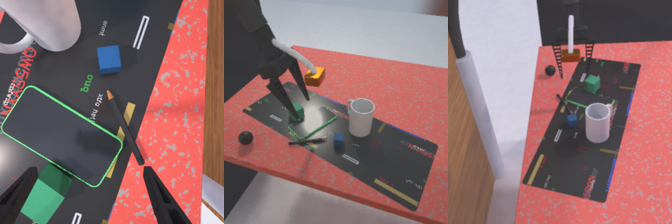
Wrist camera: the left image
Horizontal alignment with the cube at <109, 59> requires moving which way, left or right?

Going by the photo, right.

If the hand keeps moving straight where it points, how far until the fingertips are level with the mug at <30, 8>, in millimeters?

57 mm more.

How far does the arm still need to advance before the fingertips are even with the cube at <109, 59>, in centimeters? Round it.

10 cm ahead.

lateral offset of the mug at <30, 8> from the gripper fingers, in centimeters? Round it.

I'd say 5 cm to the left.

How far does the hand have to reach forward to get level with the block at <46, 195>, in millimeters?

Something like 34 mm.

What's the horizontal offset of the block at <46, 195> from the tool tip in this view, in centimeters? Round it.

Close to 5 cm to the left.

